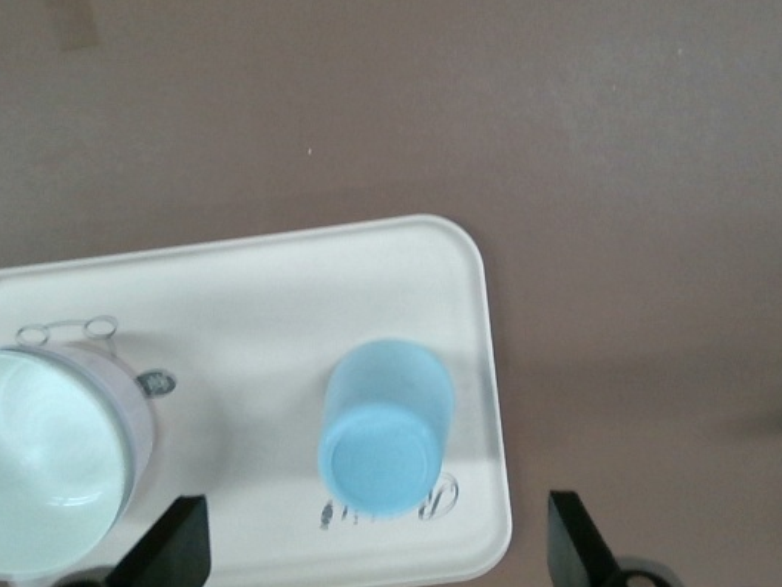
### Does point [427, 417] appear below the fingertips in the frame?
no

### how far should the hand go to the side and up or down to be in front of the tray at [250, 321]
left 8.6 centimeters, then up 2.8 centimeters

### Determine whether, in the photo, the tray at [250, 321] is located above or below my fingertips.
above

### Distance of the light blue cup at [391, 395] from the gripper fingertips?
about 10.2 centimeters

